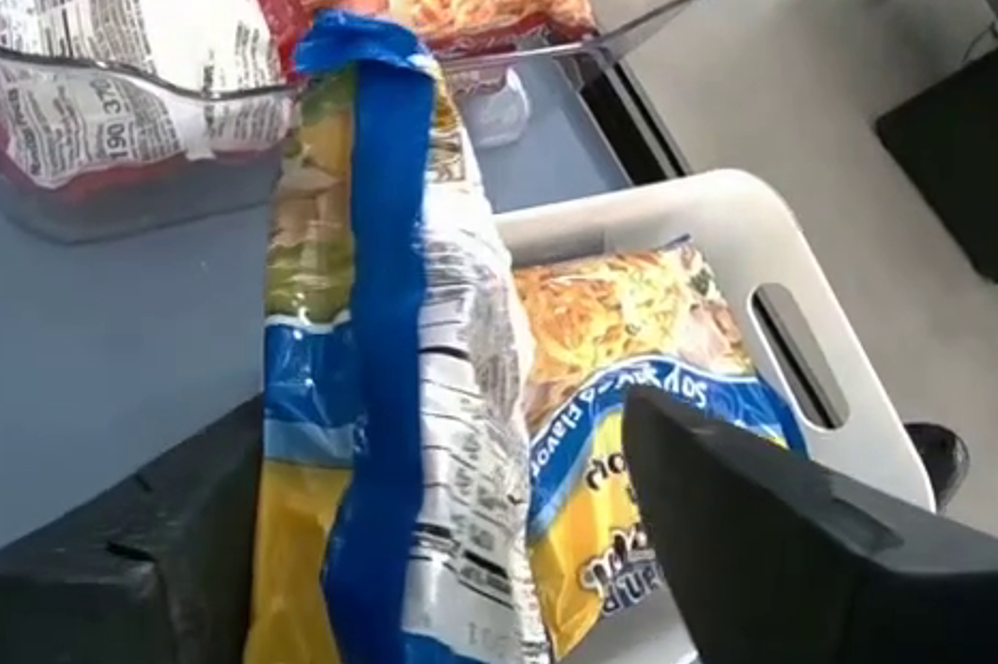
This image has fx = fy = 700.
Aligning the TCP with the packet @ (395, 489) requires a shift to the left.
